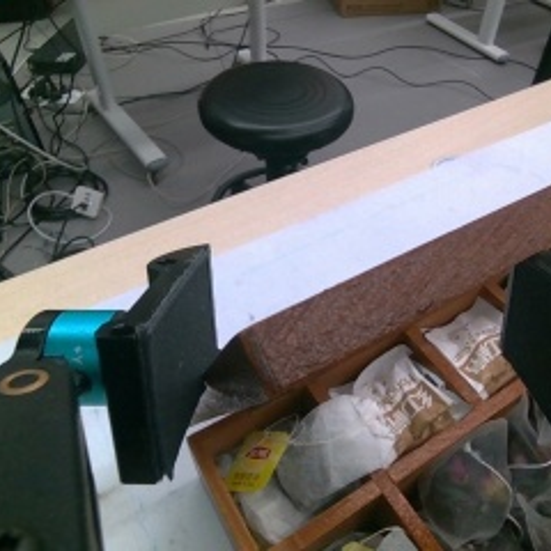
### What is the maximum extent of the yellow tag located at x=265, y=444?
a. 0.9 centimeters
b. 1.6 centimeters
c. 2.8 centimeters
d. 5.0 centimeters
c. 2.8 centimeters

